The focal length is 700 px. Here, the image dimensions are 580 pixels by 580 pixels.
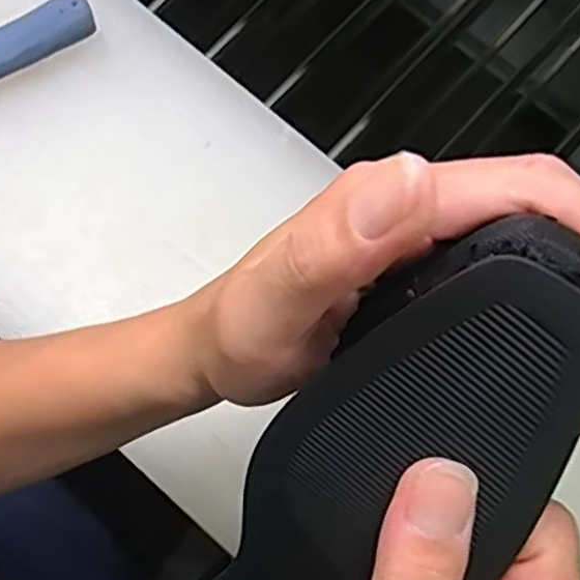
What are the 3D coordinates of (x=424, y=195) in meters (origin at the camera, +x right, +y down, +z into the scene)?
(0.028, -0.020, 0.164)

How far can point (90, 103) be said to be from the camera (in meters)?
0.49

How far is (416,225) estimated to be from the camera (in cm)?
16.6

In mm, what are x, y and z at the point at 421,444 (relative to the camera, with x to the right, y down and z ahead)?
(36, 45, 202)

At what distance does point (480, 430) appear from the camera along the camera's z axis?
19.7 centimetres

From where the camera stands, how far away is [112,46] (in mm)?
507

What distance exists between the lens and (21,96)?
0.48 meters

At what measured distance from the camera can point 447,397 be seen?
0.643 feet

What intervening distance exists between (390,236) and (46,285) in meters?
0.33

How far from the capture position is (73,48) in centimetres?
49.9

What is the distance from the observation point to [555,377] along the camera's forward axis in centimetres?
18.6

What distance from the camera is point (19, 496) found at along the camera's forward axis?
549 millimetres

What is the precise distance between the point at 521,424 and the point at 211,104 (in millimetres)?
363

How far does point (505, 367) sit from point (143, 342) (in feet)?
0.46

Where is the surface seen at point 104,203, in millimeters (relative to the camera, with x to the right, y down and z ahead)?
(-126, -56, 466)
